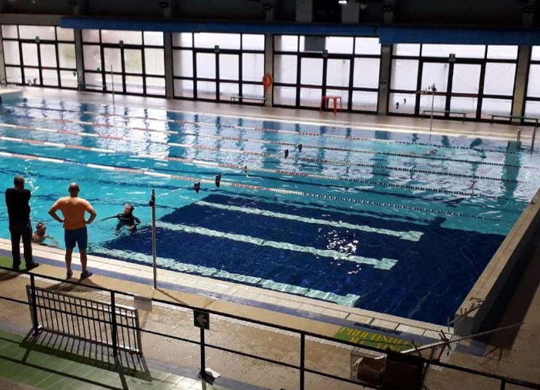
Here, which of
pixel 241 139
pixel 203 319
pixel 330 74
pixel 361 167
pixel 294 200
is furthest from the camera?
pixel 330 74

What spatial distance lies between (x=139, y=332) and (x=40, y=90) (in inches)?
1090

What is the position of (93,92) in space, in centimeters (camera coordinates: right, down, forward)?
(-869, -504, 3015)

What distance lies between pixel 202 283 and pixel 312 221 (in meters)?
4.02

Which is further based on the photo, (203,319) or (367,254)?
(367,254)

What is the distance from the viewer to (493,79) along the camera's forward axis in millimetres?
22976

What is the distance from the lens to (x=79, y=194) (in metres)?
13.9

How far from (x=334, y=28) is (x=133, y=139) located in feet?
30.7

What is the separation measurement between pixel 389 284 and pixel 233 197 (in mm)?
5252

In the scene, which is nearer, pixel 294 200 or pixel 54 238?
pixel 54 238

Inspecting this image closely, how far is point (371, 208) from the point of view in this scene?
1326 cm

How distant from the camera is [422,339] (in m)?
7.17

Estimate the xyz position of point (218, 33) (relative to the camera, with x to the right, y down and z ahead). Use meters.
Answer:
(-2.24, -7.00, 26.77)

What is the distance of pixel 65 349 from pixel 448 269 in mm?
6369

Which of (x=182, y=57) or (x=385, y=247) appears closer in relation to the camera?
(x=385, y=247)

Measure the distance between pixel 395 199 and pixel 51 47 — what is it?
2424 cm

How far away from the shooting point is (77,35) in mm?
30288

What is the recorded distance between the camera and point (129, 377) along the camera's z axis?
18.8 ft

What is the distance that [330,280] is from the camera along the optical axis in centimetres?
953

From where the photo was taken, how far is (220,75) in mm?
27576

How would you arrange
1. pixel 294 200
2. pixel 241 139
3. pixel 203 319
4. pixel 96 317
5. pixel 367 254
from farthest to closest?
pixel 241 139 → pixel 294 200 → pixel 367 254 → pixel 96 317 → pixel 203 319

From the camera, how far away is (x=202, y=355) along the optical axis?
5.66 meters

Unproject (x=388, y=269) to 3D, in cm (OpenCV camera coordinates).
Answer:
(192, 120, 1003)
